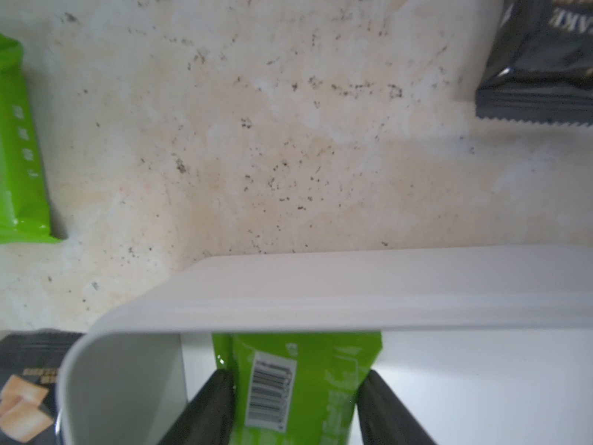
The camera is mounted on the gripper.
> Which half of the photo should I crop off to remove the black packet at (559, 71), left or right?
right
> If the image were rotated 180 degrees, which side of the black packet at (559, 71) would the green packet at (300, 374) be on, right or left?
right
